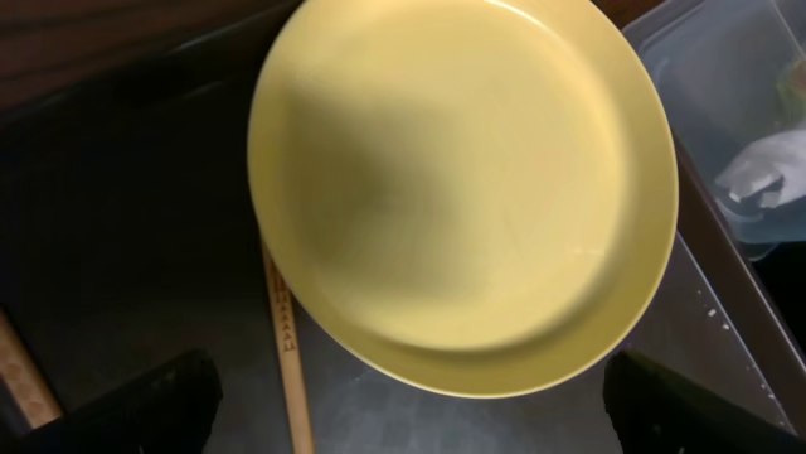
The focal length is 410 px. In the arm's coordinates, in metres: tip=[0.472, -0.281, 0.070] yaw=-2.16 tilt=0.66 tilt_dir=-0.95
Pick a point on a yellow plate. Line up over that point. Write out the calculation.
Yellow plate: pixel (462, 174)
Going straight down, the gripper lands at: (365, 346)
Gap right in the picture ~ 0.044 m
Gap up in the picture ~ 0.069 m
Picture right, in the arm's axes = (cos(yaw), sin(yaw)) = (cos(-2.16), sin(-2.16)) = (-0.556, -0.831)
Picture up, in the arm's axes = (-sin(yaw), cos(yaw)) = (0.831, -0.556)
Move = gap right * picture right + gap up * picture up = 0.044 * (-0.556, -0.831) + 0.069 * (0.831, -0.556) = (0.033, -0.075) m
Target = tip + move = (0.472, -0.281) + (0.033, -0.075) = (0.505, -0.356) m
Length of the move = sqrt(0.033**2 + (-0.075)**2) = 0.082 m
Already lined up (within 0.02 m)? 0.082 >= 0.02, so no
